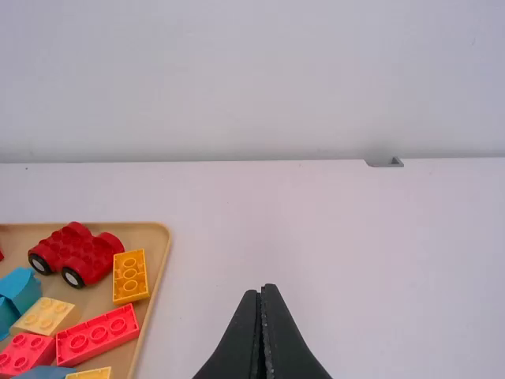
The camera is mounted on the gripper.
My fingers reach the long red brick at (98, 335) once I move 14.2 cm left, 15.7 cm down and 11.5 cm forward.
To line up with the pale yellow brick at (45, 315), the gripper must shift left.
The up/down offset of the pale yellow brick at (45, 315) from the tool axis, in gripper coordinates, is 14.7 cm down.
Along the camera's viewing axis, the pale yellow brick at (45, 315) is 27.4 cm out.
